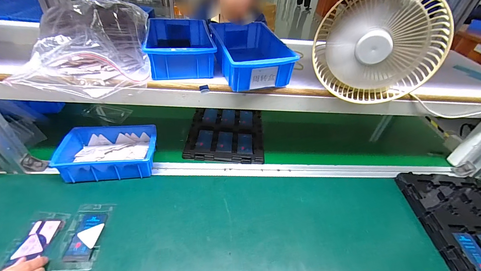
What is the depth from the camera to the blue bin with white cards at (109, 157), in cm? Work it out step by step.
Edge pixels: (52, 155), (155, 151)
True span across the line of sight ≈ 25.2 cm
Apparent span = √((155 − 52)² + (155 − 151)²) = 103 px
Focal length ≈ 230 px
Distance from the camera = focal length × true span ÷ apparent span = 230 × 25.2 ÷ 103 = 56.3 cm
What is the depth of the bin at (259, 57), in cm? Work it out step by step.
Edge pixels: (216, 57), (299, 57)
True span across the line of sight ≈ 18.1 cm
Apparent span = 299 − 216 = 83 px
Distance from the camera = focal length × true span ÷ apparent span = 230 × 18.1 ÷ 83 = 50.2 cm
